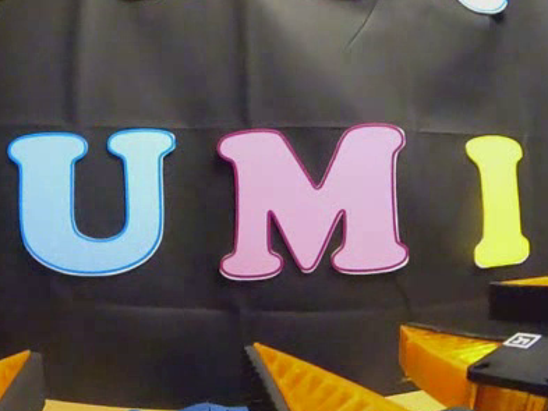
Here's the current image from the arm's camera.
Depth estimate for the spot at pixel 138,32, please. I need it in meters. approx. 0.802 m
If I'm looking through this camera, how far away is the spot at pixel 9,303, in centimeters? approx. 71.3 cm
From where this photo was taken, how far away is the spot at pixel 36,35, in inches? approx. 30.1 in
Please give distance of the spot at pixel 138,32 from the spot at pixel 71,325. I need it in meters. approx. 0.665 m
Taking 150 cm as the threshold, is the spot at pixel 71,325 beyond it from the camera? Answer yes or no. no
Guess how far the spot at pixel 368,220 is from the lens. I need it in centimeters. approx. 78.6 cm
